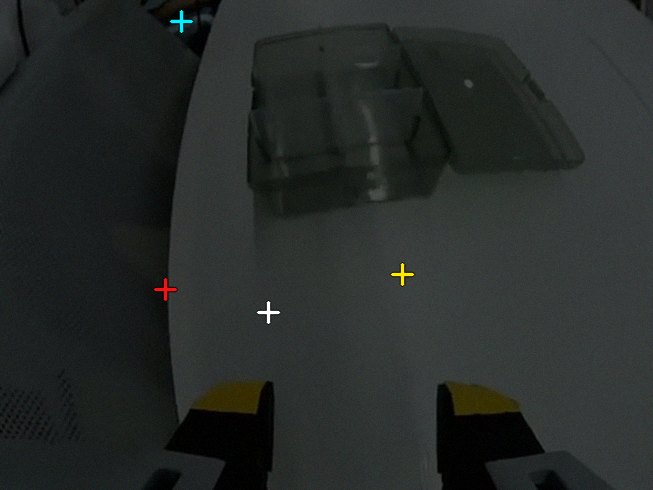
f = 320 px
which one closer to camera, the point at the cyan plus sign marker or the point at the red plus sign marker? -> The point at the red plus sign marker.
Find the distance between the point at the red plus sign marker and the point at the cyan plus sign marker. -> 91.2 cm.
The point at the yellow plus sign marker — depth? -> 18.6 cm.
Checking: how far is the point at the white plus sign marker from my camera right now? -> 18.6 cm.
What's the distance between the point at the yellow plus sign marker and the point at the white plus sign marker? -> 8.3 cm.
